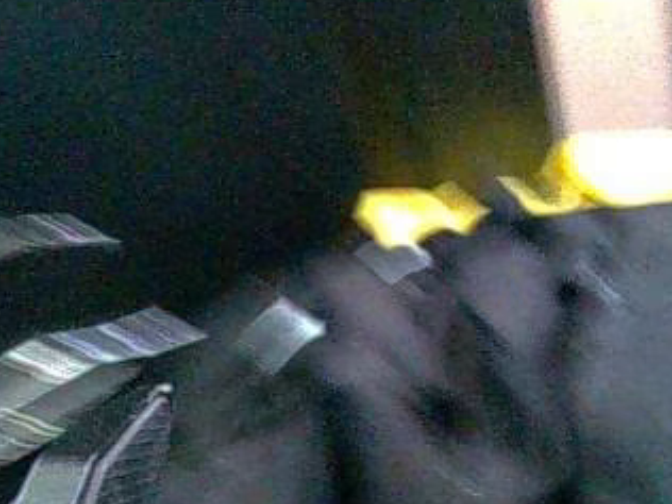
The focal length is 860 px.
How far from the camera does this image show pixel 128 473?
0.094 meters

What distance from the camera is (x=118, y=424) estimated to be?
97mm

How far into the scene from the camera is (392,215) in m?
0.438

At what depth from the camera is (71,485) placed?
0.277 ft

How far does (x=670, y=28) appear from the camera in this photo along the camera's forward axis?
84.9 cm
